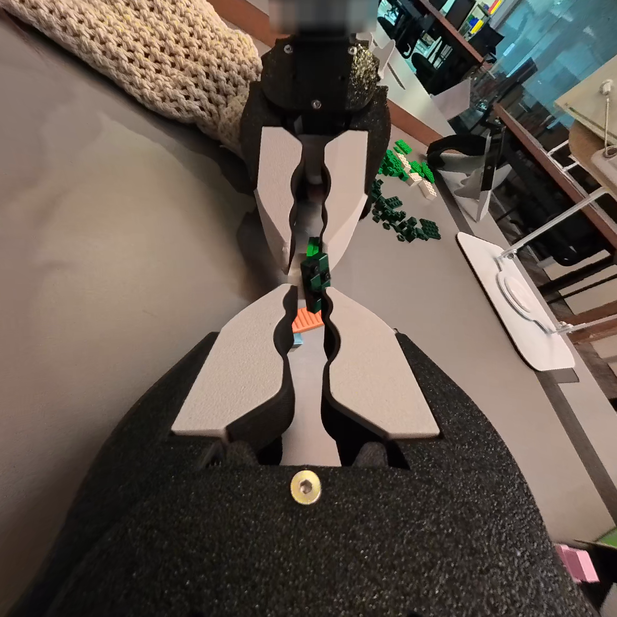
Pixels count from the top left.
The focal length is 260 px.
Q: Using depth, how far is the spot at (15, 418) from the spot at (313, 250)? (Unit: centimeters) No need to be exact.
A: 15 cm
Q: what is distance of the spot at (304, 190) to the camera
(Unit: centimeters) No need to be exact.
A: 23 cm
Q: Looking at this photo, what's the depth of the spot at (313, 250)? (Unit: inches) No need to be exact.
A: 6 in
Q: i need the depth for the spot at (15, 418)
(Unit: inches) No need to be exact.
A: 4 in
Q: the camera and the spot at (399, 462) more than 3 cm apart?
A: yes
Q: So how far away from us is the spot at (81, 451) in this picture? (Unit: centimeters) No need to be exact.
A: 10 cm
